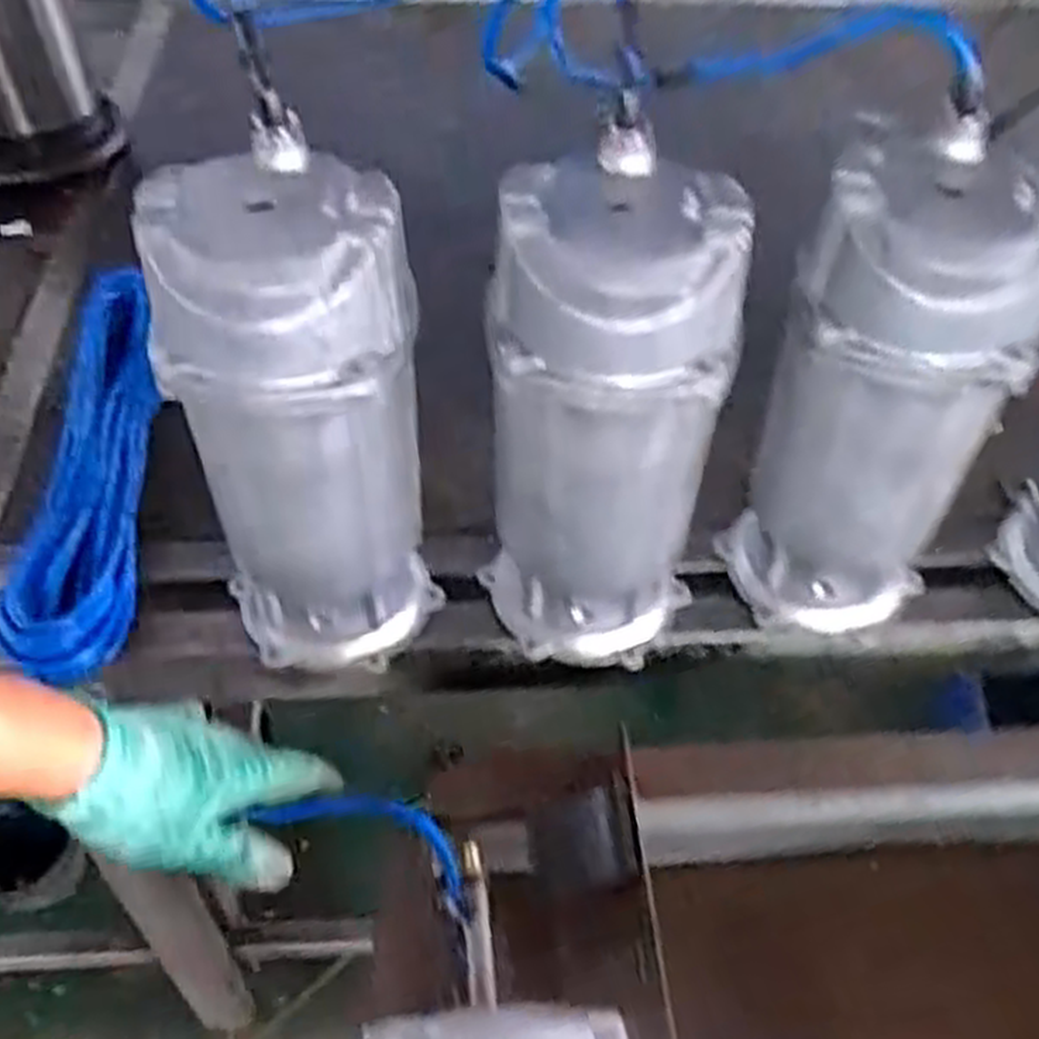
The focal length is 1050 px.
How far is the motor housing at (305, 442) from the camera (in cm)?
60.3
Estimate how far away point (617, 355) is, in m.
0.561
